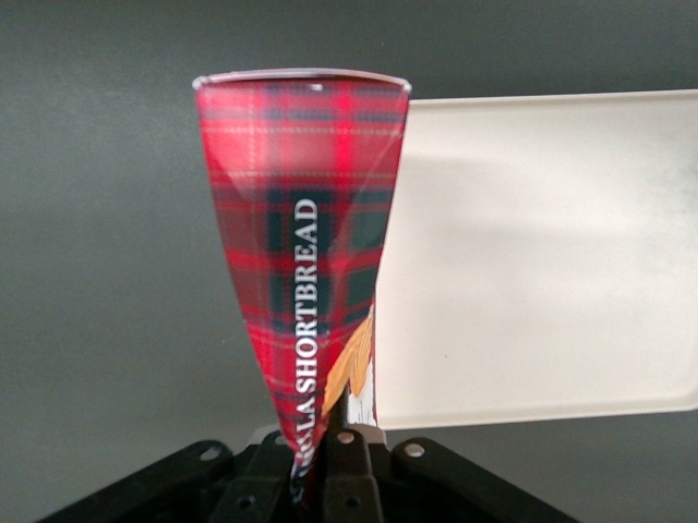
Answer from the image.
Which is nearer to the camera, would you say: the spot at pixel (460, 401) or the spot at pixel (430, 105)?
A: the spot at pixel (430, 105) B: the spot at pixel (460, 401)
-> A
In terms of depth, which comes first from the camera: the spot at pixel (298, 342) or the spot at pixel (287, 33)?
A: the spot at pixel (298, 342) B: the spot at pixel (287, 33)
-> A
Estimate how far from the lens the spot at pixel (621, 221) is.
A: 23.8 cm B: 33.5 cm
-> B
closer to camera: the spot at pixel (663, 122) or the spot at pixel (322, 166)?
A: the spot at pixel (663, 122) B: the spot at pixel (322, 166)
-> B
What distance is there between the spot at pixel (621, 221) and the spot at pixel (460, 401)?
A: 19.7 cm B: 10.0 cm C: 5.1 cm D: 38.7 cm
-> A
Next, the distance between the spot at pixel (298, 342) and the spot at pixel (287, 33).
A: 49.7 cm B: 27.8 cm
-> B
